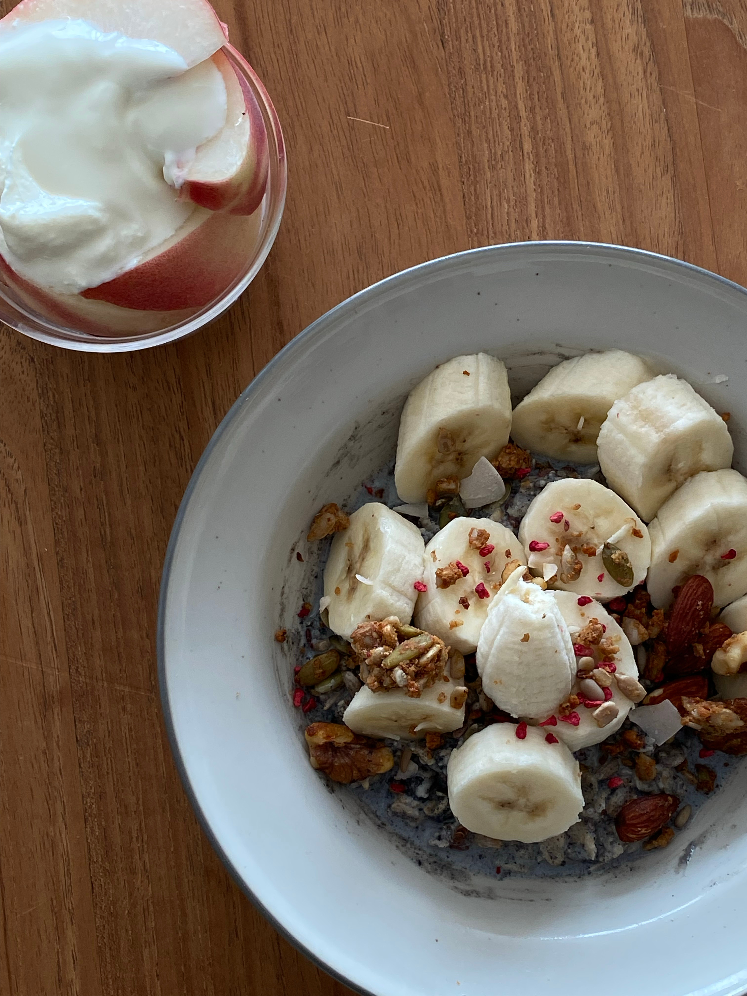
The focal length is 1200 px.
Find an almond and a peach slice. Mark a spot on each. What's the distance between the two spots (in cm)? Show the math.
Almond: at (689, 612), depth ≈ 29.7 cm
Peach slice: at (186, 265), depth ≈ 28.0 cm
Gap across the image ≈ 14.7 cm
Depth gap = 29.7 − 28.0 = 1.7 cm
Straight-line distance = √(gap across the image² + depth gap²) = √(14.7² + 1.7²) = 14.8 cm
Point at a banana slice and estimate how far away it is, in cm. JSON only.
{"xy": [621, 667], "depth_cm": 29.4}
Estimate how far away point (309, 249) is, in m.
0.312
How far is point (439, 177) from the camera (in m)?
0.313
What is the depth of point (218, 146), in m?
0.276
